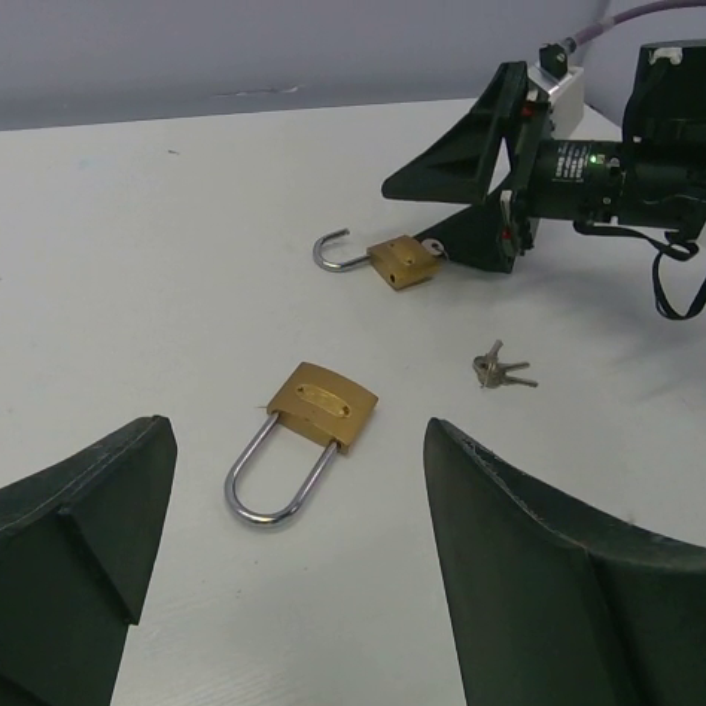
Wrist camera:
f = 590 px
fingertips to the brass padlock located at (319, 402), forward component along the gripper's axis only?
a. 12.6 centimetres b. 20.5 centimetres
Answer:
a. 12.6 centimetres
